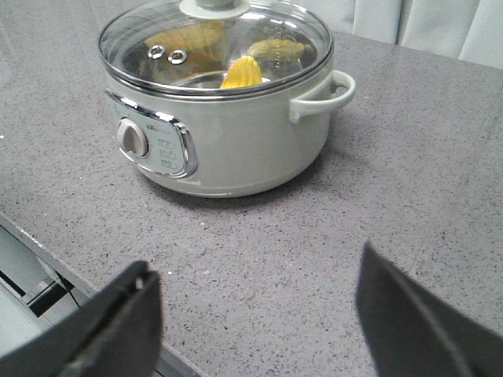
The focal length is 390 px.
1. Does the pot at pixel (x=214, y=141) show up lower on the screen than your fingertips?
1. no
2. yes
1
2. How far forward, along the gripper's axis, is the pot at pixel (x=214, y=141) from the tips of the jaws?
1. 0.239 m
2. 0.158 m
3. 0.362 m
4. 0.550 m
1
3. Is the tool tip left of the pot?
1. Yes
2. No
2
